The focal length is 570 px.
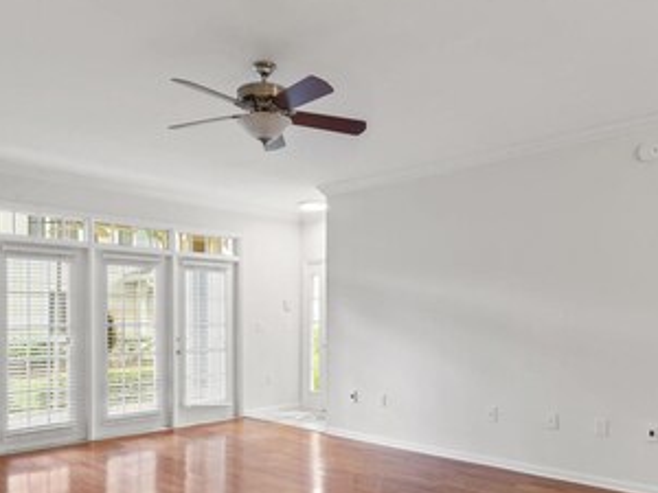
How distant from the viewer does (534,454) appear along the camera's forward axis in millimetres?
4487

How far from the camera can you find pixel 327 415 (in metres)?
6.13

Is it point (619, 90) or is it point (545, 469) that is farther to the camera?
point (545, 469)

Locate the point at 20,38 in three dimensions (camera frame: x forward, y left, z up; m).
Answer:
(3.11, 1.56, 1.03)

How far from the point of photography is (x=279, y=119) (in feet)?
10.7

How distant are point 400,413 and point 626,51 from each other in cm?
369

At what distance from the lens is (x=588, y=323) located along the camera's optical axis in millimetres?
4305

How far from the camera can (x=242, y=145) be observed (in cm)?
490

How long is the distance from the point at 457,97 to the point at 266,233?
166 inches

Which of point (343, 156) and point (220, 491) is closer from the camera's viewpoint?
point (220, 491)

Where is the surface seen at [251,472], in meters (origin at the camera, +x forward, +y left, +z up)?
(4.61, 0.65, -1.91)

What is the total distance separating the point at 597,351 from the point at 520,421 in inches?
34.7

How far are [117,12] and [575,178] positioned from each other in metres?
3.41

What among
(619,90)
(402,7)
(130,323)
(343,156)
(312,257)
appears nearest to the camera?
(402,7)

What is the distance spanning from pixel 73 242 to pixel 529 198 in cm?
440

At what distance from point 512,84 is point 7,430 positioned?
5209mm

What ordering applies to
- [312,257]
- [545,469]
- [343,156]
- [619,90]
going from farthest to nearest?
[312,257] > [343,156] > [545,469] > [619,90]

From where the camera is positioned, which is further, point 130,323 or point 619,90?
point 130,323

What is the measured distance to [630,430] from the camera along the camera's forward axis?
3986 mm

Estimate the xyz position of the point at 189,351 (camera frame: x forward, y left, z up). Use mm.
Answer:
(6717, 1639, -1281)

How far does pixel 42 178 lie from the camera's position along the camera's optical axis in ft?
18.8

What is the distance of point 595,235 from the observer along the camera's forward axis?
4.35 m

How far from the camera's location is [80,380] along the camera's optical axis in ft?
19.1
